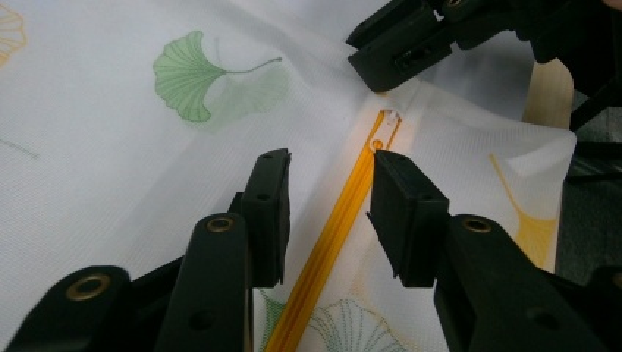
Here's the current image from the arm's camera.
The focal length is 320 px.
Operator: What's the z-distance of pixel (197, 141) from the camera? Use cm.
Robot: ~14.0 cm
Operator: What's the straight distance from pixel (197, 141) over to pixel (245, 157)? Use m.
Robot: ~0.023 m
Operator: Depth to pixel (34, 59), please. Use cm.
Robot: ~14.4 cm
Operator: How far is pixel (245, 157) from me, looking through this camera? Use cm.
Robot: ~14.1 cm
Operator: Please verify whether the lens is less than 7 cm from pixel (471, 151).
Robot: no
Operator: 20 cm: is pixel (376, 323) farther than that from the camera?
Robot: no
